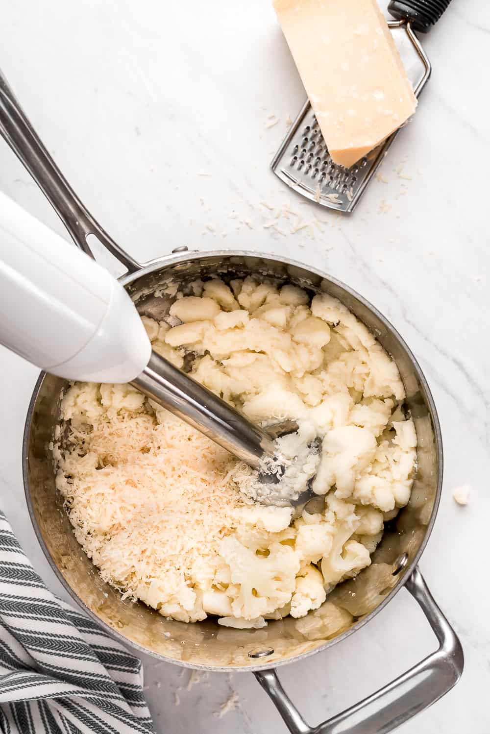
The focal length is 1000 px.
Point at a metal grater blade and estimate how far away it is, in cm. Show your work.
Location: (313, 150)
Edges: (300, 194), (420, 45)
Apparent span = √((420 - 300)² + (194 - 45)²) = 191 px
True span ≈ 12.2 cm
Depth = focal length × true span / apparent span = 1000 × 12.2 / 191 = 63.9 cm
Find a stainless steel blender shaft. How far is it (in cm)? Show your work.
Location: (205, 412)
Edges: (144, 369), (277, 457)
Apparent span = √((277 - 144)² + (457 - 369)²) = 159 px
True span ≈ 8.7 cm
Depth = focal length × true span / apparent span = 1000 × 8.7 / 159 = 54.7 cm
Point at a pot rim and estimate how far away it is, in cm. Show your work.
Location: (438, 449)
Edges: (189, 666), (304, 264)
Apparent span = √((304 - 189)² + (666 - 264)²) = 418 px
True span ≈ 24.1 cm
Depth = focal length × true span / apparent span = 1000 × 24.1 / 418 = 57.7 cm
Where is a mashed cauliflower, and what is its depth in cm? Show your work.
Location: (196, 483)
Edges: (105, 577), (375, 342)
Apparent span = √((375 - 105)² + (577 - 342)²) = 358 px
True span ≈ 21.8 cm
Depth = focal length × true span / apparent span = 1000 × 21.8 / 358 = 60.9 cm
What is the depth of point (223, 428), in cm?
55.5
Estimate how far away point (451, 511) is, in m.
0.642
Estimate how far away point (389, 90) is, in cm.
61.2
